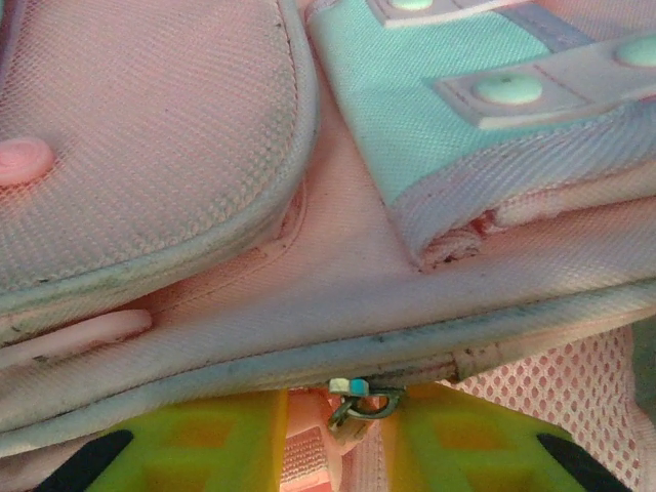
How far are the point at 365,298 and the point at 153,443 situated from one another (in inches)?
1.74

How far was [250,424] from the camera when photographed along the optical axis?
0.217 ft

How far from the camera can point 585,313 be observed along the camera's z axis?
7.3 centimetres

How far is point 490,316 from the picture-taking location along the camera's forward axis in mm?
76

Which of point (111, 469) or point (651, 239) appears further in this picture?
point (651, 239)

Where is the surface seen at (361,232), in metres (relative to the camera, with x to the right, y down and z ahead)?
(0.008, -0.003, 0.092)

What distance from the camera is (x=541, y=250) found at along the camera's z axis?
7.9 centimetres

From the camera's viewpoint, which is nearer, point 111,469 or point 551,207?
point 111,469

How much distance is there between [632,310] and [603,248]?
1.2 centimetres

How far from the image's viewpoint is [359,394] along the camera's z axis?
7.5cm

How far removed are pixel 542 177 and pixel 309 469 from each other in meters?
0.081

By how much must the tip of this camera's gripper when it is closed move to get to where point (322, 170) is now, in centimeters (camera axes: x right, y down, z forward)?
(-0.3, -5.3, 0.9)

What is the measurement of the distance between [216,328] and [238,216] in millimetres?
24

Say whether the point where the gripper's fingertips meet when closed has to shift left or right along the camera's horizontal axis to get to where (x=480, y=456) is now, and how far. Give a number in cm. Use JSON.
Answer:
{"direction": "right", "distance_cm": 2.1}

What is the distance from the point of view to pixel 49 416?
7.9cm

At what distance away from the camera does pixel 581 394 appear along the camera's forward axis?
0.119 meters

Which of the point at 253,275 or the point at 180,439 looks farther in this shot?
the point at 253,275

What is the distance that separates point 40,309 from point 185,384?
0.033 meters

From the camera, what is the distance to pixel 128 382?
78mm

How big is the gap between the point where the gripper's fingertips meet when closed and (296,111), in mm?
70

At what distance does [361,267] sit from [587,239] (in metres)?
0.046

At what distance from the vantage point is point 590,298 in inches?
2.92

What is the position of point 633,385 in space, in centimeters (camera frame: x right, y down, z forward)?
(9.2, 4.2, 11.9)

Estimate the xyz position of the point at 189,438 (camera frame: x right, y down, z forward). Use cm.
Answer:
(-2.2, 3.1, 6.3)
